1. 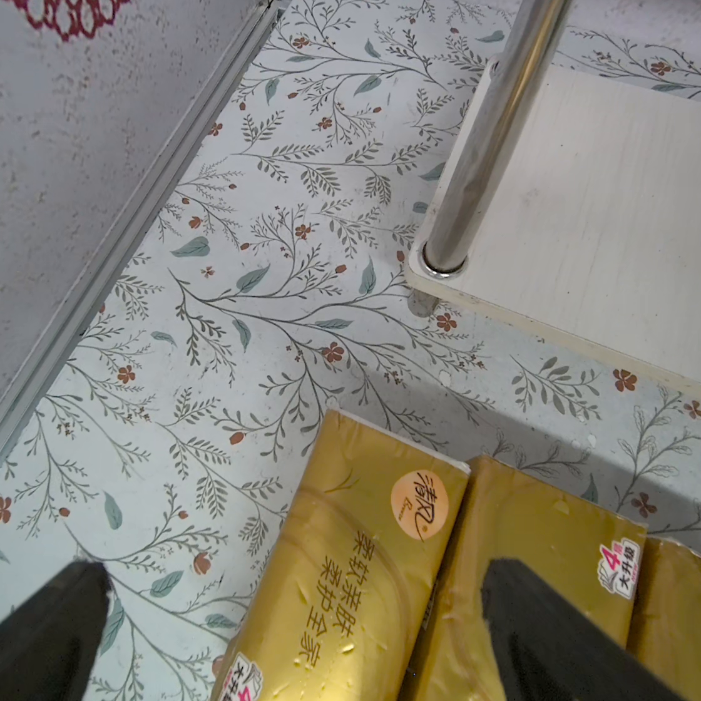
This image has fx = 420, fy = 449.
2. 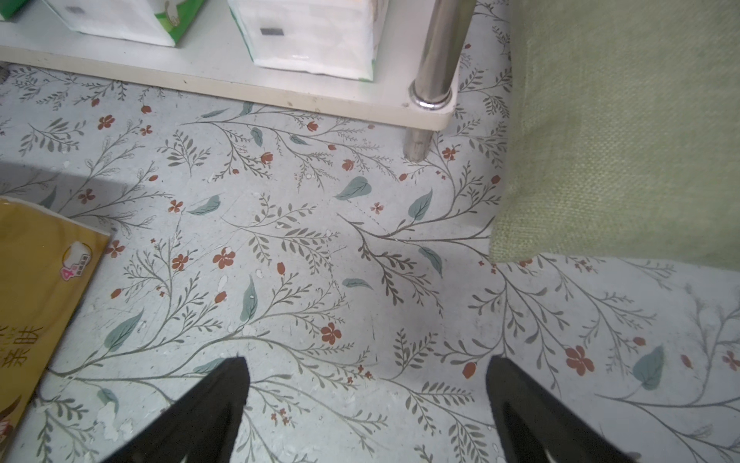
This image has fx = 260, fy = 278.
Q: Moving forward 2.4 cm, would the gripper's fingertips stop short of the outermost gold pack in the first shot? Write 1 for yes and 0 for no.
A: 1
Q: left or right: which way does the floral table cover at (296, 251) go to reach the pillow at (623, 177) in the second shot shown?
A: right
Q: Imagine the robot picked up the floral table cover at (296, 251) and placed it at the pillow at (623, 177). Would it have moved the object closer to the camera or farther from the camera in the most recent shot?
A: closer
